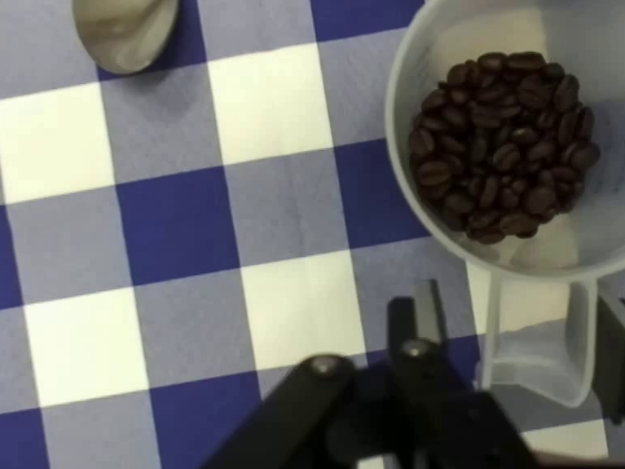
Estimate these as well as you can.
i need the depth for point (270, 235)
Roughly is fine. Roughly 24 centimetres from the viewpoint.
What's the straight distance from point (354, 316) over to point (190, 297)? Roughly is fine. My estimate is 7 centimetres.
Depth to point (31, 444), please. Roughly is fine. Approximately 26 centimetres.
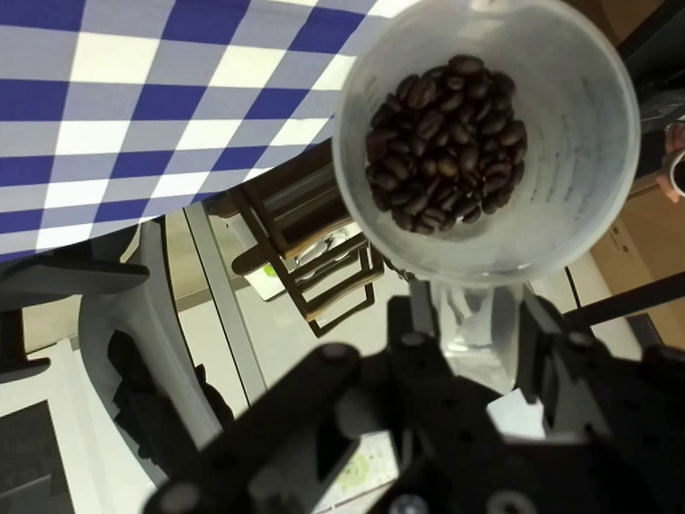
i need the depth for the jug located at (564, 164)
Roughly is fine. Roughly 18 centimetres from the viewpoint.
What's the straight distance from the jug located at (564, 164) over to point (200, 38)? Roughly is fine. My estimate is 23 centimetres.
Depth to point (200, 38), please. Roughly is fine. Approximately 31 centimetres.
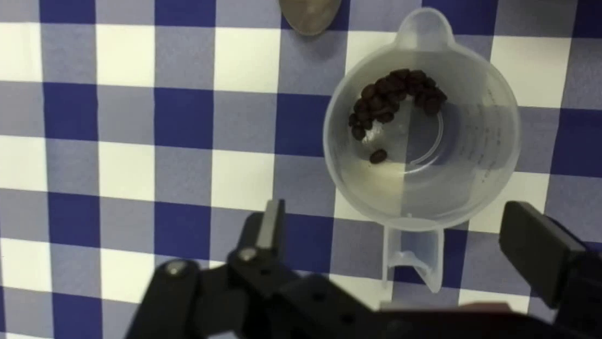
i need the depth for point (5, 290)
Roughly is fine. Roughly 34 centimetres from the viewpoint.
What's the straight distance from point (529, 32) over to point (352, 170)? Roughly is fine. My estimate is 13 centimetres.
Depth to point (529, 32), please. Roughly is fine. Approximately 24 centimetres.
